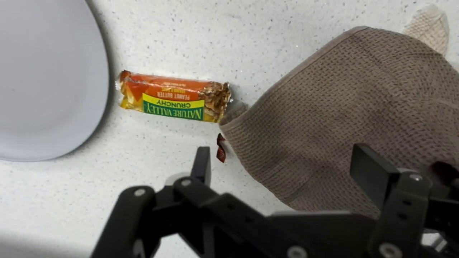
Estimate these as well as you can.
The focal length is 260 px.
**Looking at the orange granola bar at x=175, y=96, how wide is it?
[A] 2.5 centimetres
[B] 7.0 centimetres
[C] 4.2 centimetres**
[C] 4.2 centimetres

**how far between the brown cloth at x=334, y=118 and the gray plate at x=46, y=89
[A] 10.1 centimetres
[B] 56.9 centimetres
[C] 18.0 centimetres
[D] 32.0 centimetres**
[D] 32.0 centimetres

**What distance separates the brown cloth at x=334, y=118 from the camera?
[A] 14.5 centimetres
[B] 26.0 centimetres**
[B] 26.0 centimetres

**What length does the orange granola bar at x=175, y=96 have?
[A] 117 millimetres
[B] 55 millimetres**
[A] 117 millimetres

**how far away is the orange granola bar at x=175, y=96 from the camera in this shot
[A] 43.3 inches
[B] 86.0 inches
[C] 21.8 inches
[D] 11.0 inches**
[D] 11.0 inches

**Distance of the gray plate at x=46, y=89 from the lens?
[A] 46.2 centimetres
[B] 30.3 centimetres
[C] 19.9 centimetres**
[B] 30.3 centimetres

